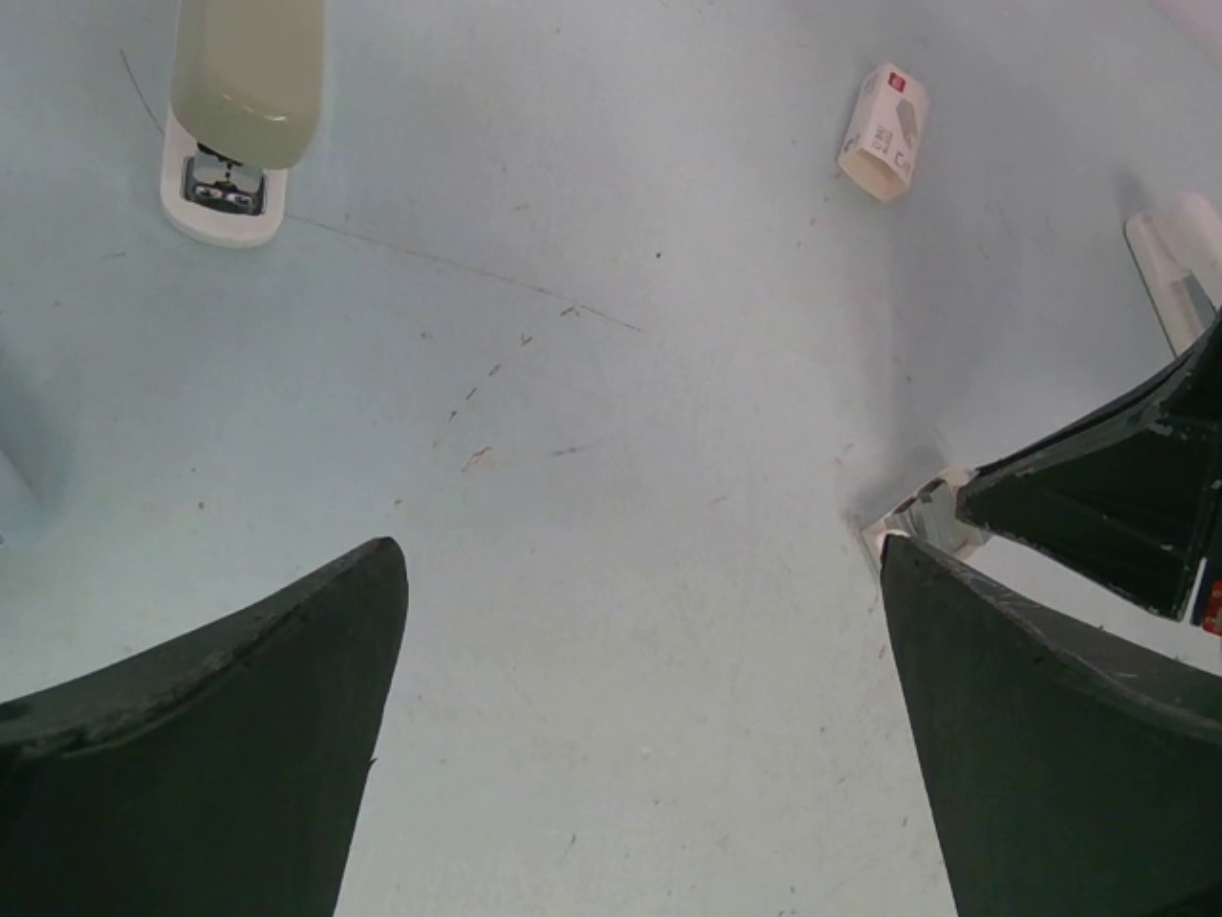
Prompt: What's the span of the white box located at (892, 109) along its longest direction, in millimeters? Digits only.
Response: 59

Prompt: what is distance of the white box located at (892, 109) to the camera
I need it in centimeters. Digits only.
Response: 36

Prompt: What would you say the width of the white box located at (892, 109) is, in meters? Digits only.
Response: 0.03

